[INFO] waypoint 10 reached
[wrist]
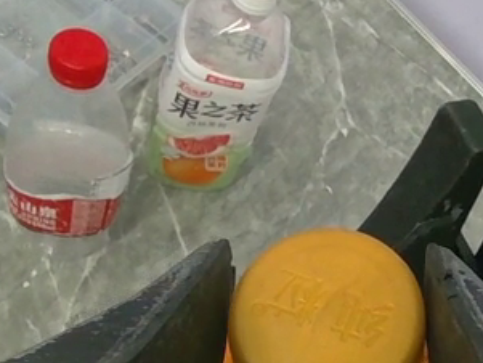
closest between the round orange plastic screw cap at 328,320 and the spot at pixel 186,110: The round orange plastic screw cap at 328,320
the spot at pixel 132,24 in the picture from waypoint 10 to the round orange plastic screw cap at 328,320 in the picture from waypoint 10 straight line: 57 cm
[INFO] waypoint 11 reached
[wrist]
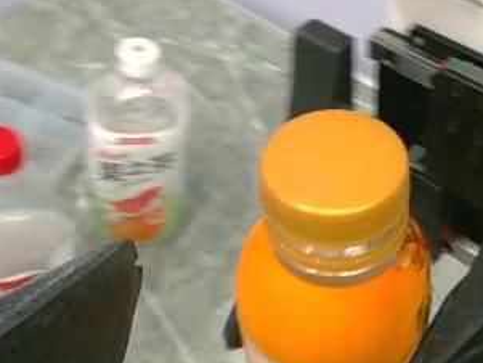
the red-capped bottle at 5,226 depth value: 54 cm
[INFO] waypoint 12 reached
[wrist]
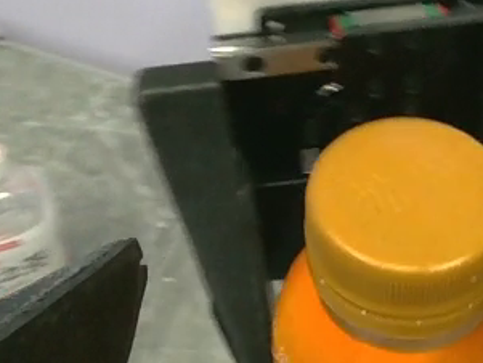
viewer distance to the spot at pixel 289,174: 21 cm
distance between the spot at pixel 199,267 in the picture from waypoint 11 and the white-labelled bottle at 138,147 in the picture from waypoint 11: 17 cm
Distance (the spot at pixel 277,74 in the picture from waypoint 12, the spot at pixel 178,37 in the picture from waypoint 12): 77 cm
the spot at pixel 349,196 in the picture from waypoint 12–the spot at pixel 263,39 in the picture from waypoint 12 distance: 7 cm
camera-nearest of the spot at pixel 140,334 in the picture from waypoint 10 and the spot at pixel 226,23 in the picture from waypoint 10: The spot at pixel 140,334 in the picture from waypoint 10
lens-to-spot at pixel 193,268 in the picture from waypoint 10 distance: 13 cm
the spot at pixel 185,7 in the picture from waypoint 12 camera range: 90 cm
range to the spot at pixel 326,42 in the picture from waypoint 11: 23 cm
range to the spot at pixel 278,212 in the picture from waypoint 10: 65 cm
